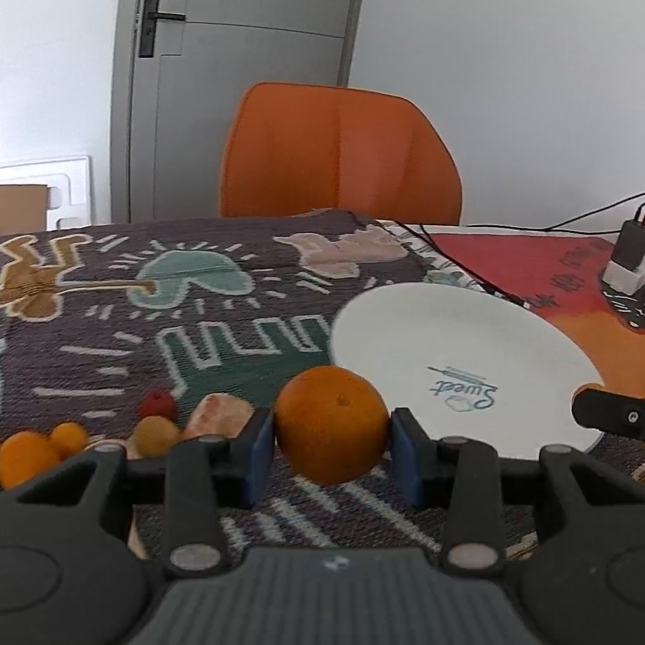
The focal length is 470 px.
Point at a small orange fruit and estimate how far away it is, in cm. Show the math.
Position in the image: (331, 416)
Edges: (284, 453), (378, 394)
Apparent span = sqrt((378 - 284)**2 + (453 - 394)**2) = 111 px
Real span ~ 3.3 cm
Distance = focal length * real span / apparent span = 470 * 3.3 / 111 = 14.0 cm
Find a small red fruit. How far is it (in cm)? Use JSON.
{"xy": [161, 404], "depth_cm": 26.5}
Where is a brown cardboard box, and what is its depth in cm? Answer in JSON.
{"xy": [16, 209], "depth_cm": 136.0}
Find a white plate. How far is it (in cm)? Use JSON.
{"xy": [479, 367], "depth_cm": 36.5}
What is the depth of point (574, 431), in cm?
28.3
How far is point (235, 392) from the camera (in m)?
0.307
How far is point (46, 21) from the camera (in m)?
1.143
